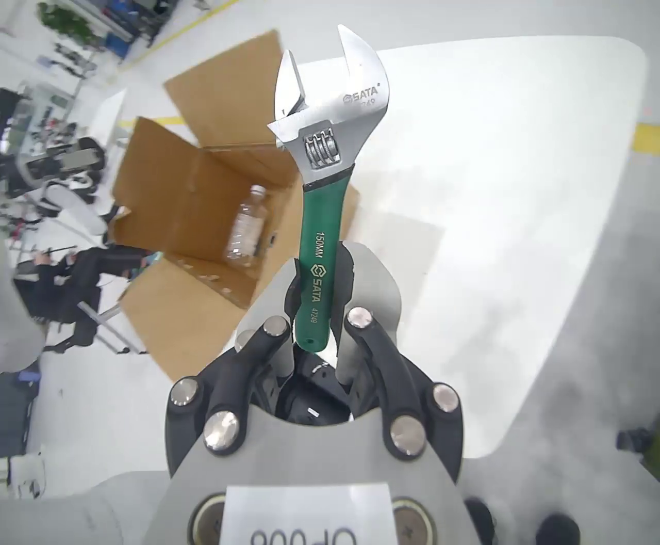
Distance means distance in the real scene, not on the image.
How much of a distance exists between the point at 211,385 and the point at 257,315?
28mm

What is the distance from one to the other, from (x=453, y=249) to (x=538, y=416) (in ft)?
2.549

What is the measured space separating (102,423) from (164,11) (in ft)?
18.954

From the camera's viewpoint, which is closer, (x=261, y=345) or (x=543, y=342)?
(x=261, y=345)

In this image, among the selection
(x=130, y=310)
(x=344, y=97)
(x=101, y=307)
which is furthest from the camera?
(x=101, y=307)

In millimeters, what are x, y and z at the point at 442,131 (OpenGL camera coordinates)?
(198, 217, -382)

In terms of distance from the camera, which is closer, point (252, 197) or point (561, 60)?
point (561, 60)

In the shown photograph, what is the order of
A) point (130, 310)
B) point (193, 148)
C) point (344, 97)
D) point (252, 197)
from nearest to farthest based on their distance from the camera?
1. point (344, 97)
2. point (130, 310)
3. point (193, 148)
4. point (252, 197)

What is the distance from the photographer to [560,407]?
0.684 meters

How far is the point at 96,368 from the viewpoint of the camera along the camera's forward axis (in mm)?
2422

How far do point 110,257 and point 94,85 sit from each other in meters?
5.497

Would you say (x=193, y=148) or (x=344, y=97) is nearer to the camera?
(x=344, y=97)

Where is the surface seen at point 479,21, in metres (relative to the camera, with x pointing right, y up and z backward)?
(0.716, 1.089, -0.980)

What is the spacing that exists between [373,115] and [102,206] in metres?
4.368

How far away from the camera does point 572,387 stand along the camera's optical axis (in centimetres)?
67.7

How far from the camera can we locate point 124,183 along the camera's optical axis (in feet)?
1.363

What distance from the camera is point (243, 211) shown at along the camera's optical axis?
1.791 ft

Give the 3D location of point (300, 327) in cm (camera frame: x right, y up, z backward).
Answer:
(-1.0, -3.3, -13.5)

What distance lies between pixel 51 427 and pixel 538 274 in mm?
5181

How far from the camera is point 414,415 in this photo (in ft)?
0.200

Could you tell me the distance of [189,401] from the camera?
67 mm

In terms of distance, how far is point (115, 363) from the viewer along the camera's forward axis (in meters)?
2.205

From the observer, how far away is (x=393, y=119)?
1.432ft
